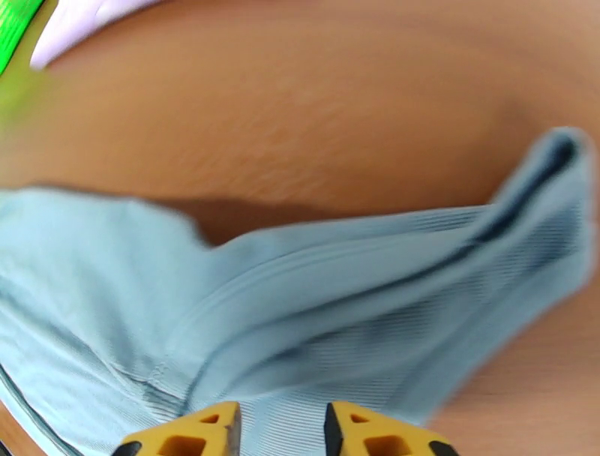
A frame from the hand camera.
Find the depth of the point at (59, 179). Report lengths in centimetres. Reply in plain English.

The point at (59, 179) is at a depth of 15.6 centimetres.

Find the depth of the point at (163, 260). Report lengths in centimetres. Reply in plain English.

The point at (163, 260) is at a depth of 13.6 centimetres.

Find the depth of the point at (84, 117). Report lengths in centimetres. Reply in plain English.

The point at (84, 117) is at a depth of 15.3 centimetres.

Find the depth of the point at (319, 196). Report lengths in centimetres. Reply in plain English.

The point at (319, 196) is at a depth of 12.4 centimetres.

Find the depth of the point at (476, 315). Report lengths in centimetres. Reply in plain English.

The point at (476, 315) is at a depth of 10.5 centimetres.

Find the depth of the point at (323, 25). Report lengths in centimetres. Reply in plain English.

The point at (323, 25) is at a depth of 12.4 centimetres.

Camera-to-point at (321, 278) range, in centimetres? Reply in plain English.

The distance between the lens and the point at (321, 278) is 11.8 centimetres.

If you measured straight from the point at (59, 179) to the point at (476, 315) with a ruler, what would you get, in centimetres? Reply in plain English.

The distance from the point at (59, 179) to the point at (476, 315) is 23.8 centimetres.

